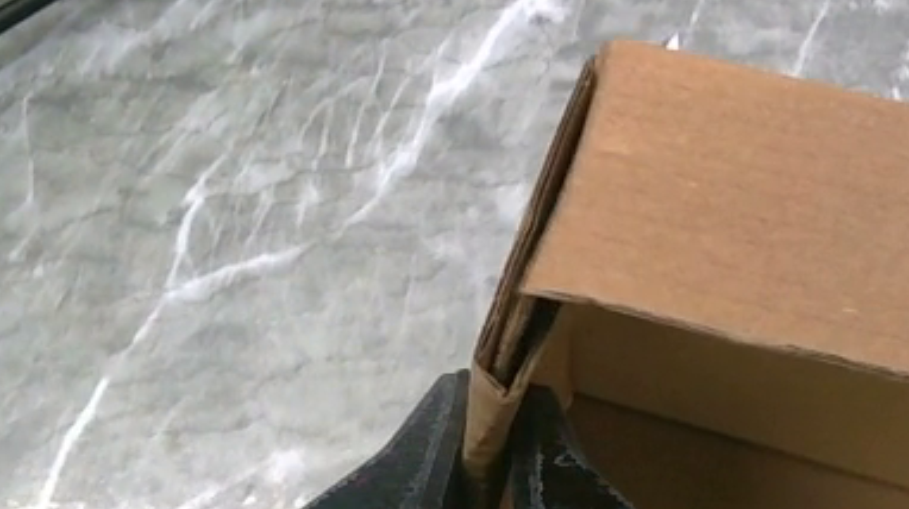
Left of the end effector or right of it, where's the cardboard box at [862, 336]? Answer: Going by the photo, right.
